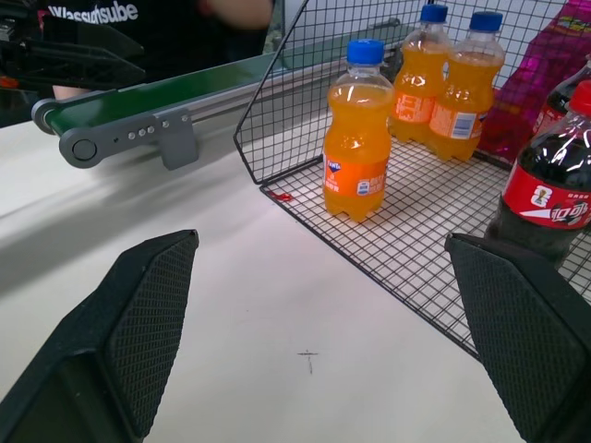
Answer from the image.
Checking: how far is the spot at pixel (x=31, y=187) from my camera right now? (in millimeters) Answer in a sentence.
The depth of the spot at pixel (x=31, y=187) is 411 mm.

Check: the orange bottle near (x=355, y=138) nearer than 200 mm to camera?
no

the depth at the spot at pixel (x=462, y=197)? (in millimeters) Answer in a sentence.
From the lens, the spot at pixel (x=462, y=197) is about 395 mm away.

Tell me if the spot at pixel (x=311, y=288) is farther away than the spot at pixel (x=67, y=115).
no

Measure the orange bottle near (x=355, y=138) to the spot at pixel (x=462, y=197), straight line. (in millimeters) Answer in a sentence.
The distance of the orange bottle near (x=355, y=138) from the spot at pixel (x=462, y=197) is about 161 mm.

Is it the spot at pixel (x=274, y=310) or the spot at pixel (x=550, y=48) that's closer to the camera? Answer in a sentence.
In the comparison between the spot at pixel (x=274, y=310) and the spot at pixel (x=550, y=48), the closer to the camera is the spot at pixel (x=274, y=310).

